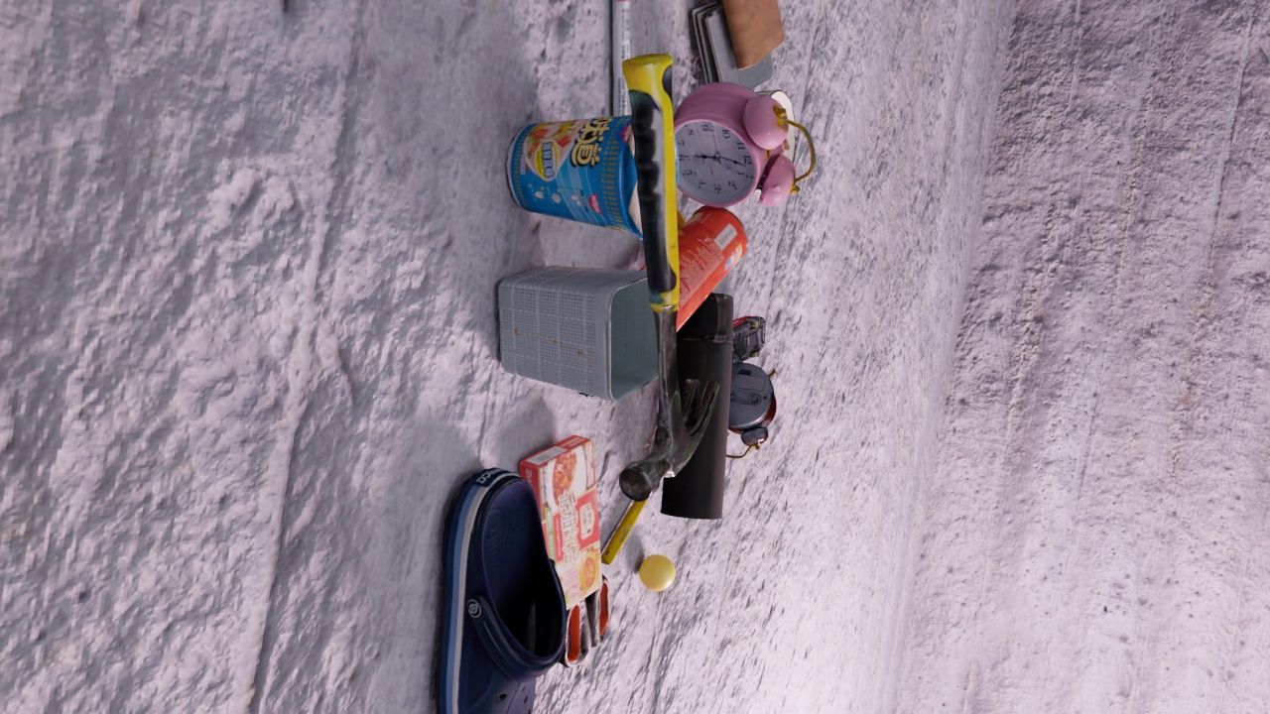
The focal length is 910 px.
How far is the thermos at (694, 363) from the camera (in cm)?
98.3
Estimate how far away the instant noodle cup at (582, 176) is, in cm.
70.8
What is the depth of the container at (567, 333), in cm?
73.0
